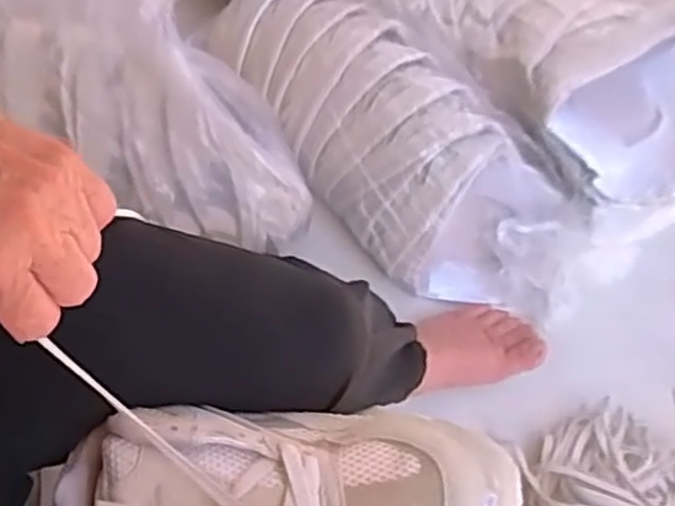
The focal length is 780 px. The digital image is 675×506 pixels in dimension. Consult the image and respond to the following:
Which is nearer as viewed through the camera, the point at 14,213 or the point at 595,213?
the point at 14,213

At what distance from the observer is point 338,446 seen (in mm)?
406

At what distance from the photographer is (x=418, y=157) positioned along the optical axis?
0.775 m

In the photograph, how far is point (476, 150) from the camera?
0.783 meters

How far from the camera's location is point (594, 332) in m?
0.901

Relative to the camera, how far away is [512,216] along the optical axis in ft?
2.832

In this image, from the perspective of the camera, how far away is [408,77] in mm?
780

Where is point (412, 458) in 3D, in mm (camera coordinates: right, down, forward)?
(34, 102, 397)

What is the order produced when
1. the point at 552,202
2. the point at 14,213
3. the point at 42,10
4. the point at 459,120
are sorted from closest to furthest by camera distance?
1. the point at 14,213
2. the point at 42,10
3. the point at 459,120
4. the point at 552,202

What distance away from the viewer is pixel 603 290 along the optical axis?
0.906 m

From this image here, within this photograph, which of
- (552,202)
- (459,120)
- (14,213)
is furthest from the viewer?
(552,202)

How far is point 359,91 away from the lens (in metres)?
0.771

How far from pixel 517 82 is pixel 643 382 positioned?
35.1cm

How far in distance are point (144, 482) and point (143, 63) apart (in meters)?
0.445

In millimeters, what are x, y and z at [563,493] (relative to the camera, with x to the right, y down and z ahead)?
(207, 232, 802)

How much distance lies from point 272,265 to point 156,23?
333 millimetres

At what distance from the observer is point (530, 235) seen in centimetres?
85.1

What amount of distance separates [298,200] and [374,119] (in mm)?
108

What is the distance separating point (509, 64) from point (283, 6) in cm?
22.4

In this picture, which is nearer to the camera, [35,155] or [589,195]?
[35,155]

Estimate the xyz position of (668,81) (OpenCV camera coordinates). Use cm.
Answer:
(30.0, -15.9, 86.0)

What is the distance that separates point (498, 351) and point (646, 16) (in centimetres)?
34.4

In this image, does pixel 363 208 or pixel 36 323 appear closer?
pixel 36 323
